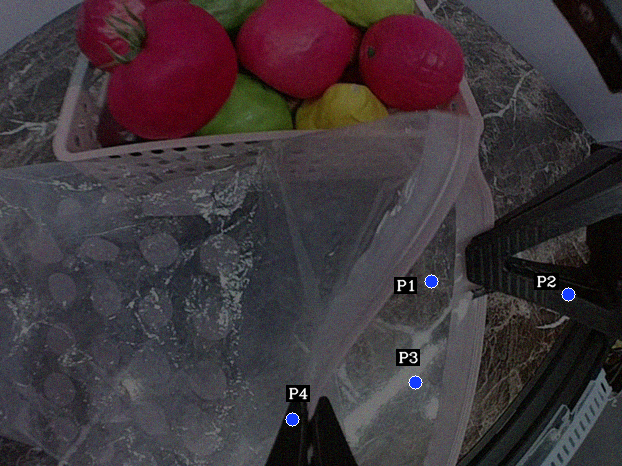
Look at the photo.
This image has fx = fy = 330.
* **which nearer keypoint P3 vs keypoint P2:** keypoint P2
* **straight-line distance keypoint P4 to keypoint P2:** 10.3cm
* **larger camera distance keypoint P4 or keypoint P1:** keypoint P1
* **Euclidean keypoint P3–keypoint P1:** 8.3cm
